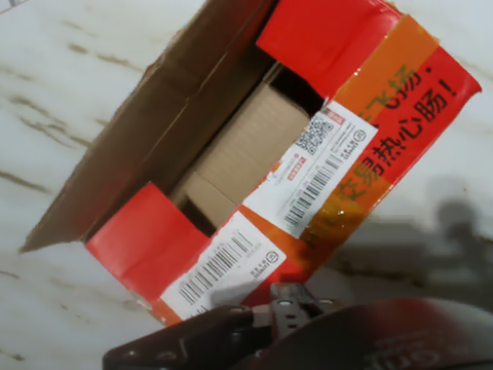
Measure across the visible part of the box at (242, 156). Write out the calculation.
True size ≈ 14.4 cm
Opposite edges: (147, 72), (340, 244)
Size in the image = √((340 - 147)² + (244 - 72)²) = 259 px
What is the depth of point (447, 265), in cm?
39.9
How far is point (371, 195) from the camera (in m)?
0.261
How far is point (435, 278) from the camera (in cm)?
40.1
